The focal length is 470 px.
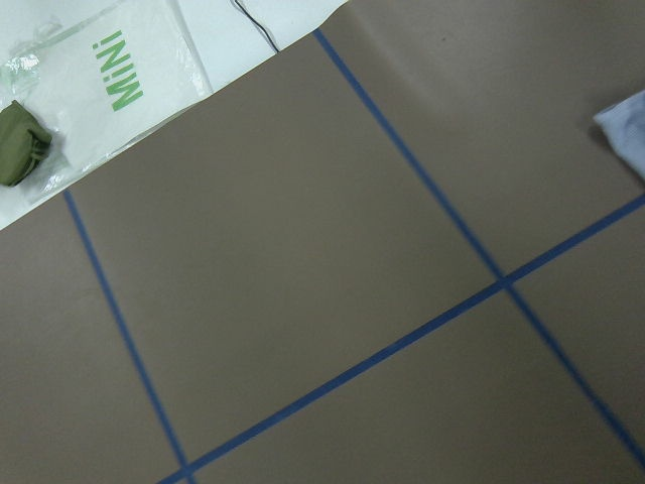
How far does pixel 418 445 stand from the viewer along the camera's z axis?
18.35 inches

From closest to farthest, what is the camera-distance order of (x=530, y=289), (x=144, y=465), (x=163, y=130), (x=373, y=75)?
1. (x=530, y=289)
2. (x=144, y=465)
3. (x=373, y=75)
4. (x=163, y=130)

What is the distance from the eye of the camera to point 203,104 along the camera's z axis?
61.8 cm

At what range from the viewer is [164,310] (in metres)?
0.560

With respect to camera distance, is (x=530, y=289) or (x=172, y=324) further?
(x=172, y=324)

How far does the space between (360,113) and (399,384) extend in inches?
12.48

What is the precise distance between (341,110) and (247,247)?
0.665 feet

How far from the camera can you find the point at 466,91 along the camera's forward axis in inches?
21.53

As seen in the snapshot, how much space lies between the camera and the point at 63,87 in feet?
2.660

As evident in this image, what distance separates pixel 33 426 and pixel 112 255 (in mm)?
222

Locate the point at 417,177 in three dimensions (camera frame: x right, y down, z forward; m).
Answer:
(0.108, -0.076, 0.533)

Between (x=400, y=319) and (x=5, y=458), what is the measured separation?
0.499m

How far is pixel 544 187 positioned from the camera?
1.644ft

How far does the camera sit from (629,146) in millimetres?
490

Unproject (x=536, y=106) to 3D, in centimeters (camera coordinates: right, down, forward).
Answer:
(23.9, -15.5, 52.5)

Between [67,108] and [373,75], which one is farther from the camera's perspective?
[67,108]

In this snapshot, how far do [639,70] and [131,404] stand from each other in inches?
26.85

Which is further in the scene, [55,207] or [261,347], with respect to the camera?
[55,207]

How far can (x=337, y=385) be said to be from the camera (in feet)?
1.628

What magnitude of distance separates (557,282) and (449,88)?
0.252m

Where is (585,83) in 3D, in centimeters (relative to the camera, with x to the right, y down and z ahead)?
(29.2, -18.0, 52.0)

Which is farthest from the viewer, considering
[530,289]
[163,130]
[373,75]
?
[163,130]

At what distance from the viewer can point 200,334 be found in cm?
54.3
